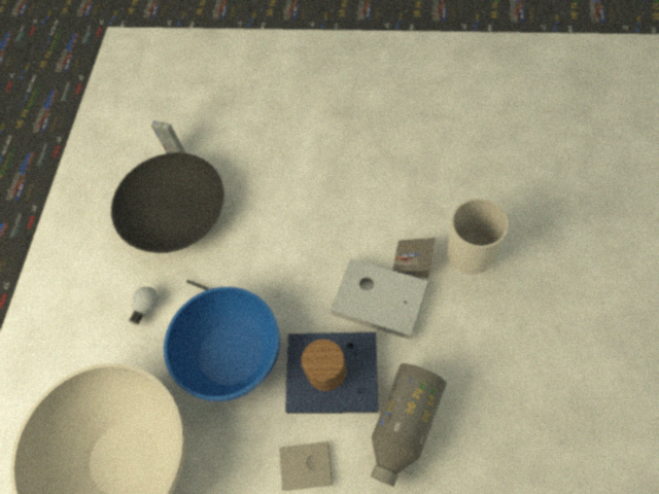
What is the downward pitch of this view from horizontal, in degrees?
64
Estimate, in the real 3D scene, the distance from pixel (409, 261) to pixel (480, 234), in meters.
0.11
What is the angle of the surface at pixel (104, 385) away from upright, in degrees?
30
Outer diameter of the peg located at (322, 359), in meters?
0.05
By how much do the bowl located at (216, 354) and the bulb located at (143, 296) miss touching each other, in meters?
0.06
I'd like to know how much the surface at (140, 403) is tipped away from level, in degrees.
43
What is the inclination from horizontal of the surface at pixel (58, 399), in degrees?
75
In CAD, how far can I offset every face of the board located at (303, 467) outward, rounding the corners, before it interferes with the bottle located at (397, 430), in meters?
0.05
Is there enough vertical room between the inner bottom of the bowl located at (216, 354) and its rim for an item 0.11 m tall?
no
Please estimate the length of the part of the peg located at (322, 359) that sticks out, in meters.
0.06
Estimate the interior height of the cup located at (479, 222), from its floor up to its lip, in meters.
0.09
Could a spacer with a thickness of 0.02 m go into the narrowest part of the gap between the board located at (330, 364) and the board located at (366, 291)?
no
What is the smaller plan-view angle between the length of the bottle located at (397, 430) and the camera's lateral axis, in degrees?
66
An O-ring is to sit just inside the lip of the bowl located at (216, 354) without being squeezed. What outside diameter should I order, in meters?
0.14
